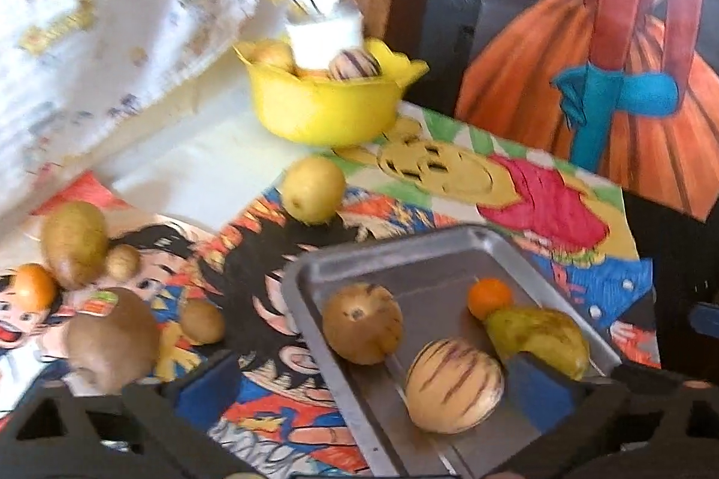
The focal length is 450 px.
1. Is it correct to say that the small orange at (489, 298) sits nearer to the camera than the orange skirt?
yes
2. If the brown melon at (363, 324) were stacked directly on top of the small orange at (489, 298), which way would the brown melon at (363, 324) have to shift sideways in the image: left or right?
right
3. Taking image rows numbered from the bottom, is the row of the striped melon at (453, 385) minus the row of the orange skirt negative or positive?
negative
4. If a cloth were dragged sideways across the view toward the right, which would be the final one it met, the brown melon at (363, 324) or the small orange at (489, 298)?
the small orange
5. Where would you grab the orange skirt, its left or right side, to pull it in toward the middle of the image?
left
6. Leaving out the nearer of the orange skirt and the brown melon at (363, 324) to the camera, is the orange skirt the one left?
yes
